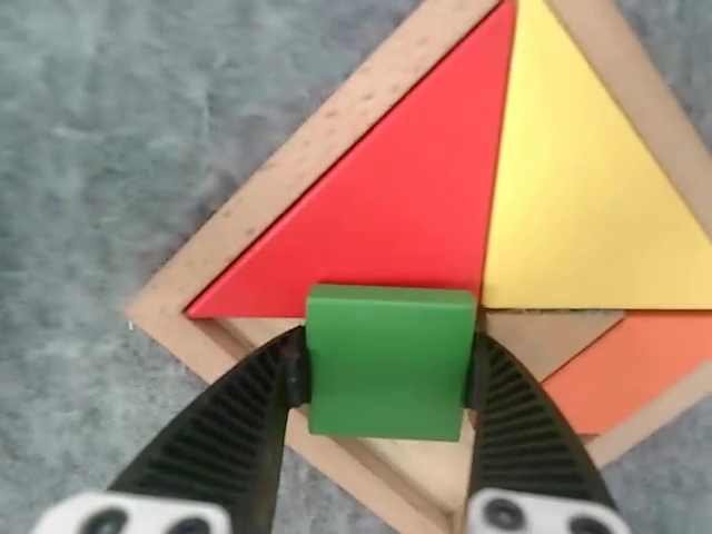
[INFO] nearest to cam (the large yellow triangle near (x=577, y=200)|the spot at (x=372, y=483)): the large yellow triangle near (x=577, y=200)
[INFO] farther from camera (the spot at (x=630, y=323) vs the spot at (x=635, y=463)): the spot at (x=635, y=463)
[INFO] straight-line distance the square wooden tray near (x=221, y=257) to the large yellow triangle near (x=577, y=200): 85 millimetres
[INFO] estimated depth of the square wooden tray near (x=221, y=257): 120 millimetres
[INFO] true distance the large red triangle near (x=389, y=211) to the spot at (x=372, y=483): 78 millimetres
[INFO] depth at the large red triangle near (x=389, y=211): 118 millimetres
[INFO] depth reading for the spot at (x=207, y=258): 120 millimetres
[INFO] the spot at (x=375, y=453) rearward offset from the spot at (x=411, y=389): 28 millimetres
